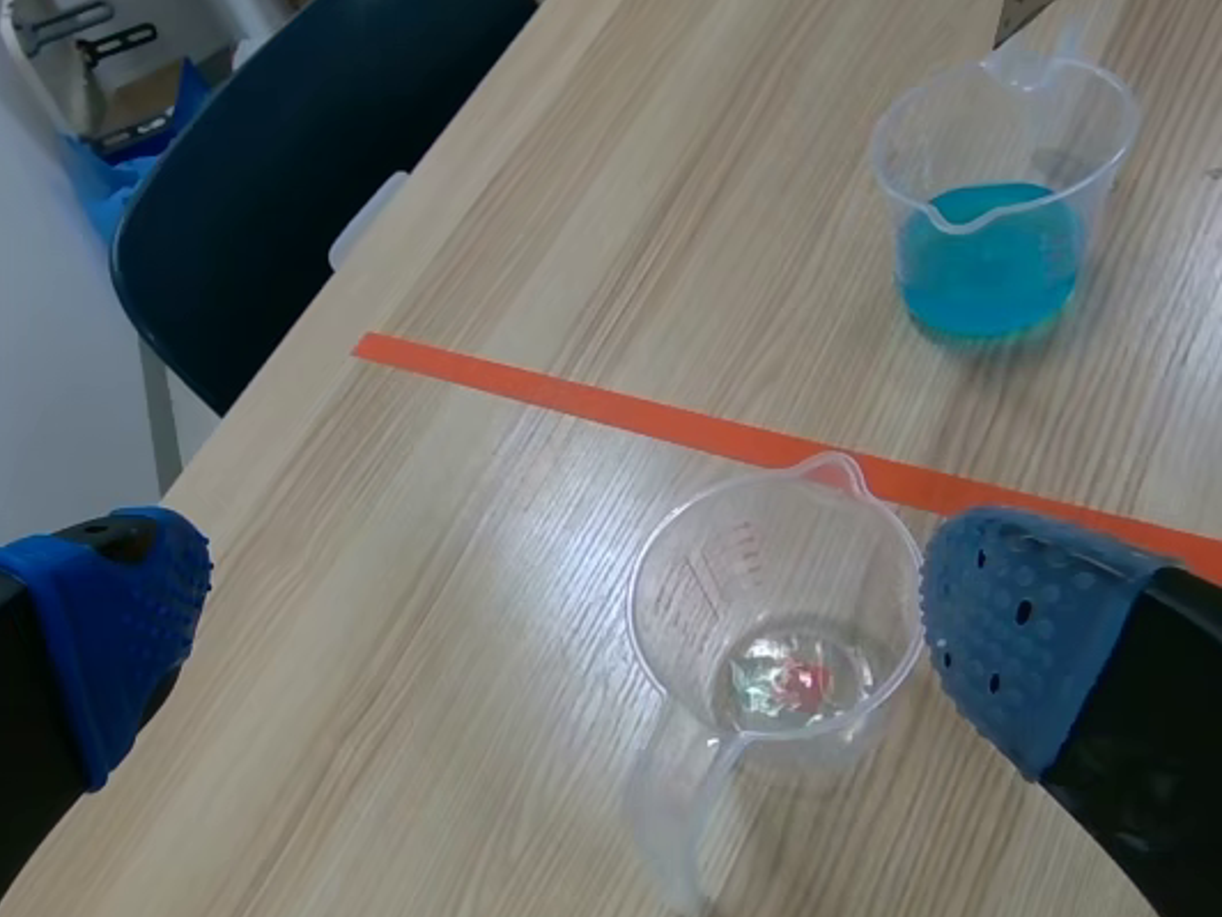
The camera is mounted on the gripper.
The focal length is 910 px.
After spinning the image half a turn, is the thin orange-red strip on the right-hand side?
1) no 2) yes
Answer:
1) no
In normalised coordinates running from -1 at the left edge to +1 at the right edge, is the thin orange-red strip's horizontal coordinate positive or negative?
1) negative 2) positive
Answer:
2) positive
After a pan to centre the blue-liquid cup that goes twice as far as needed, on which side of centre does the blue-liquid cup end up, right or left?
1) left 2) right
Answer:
1) left
